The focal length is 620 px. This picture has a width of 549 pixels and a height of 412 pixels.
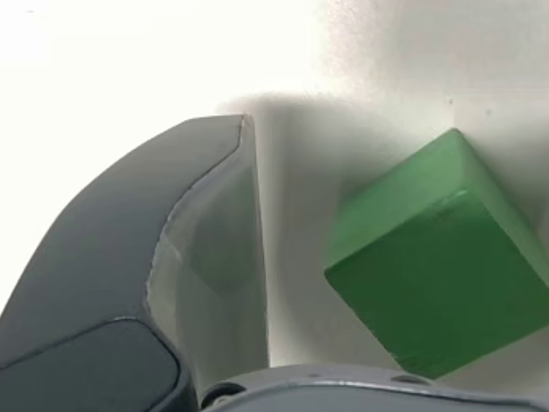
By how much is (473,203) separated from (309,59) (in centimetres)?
6.1

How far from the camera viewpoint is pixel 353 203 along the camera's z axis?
177mm

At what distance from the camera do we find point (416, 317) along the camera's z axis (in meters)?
0.147

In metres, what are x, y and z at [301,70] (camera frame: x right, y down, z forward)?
(0.007, -0.037, 0.168)

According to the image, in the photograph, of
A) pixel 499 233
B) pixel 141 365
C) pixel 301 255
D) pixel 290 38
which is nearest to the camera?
pixel 141 365

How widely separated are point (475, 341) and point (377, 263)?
3.0cm

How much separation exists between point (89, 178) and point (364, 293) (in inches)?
3.88

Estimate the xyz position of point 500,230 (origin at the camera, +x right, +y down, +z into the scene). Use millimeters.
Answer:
(48, 5, 134)

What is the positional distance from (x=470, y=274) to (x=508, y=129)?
46 millimetres

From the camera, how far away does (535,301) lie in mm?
140

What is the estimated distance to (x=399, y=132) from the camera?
17.0cm

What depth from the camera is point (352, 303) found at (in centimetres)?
14.9

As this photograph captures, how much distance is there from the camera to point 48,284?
0.268ft

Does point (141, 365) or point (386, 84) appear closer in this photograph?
point (141, 365)

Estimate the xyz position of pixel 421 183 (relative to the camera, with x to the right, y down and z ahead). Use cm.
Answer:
(3.5, -0.6, 15.1)

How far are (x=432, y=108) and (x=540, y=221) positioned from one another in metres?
0.044

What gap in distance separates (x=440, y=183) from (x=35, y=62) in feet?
0.405

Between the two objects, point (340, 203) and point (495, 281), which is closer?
point (495, 281)

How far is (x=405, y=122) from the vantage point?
0.552ft

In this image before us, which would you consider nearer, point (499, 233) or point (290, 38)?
point (499, 233)

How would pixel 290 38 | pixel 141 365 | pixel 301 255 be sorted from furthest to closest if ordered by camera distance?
pixel 301 255, pixel 290 38, pixel 141 365

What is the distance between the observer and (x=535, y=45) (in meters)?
0.154

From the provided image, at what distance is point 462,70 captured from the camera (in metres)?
0.160
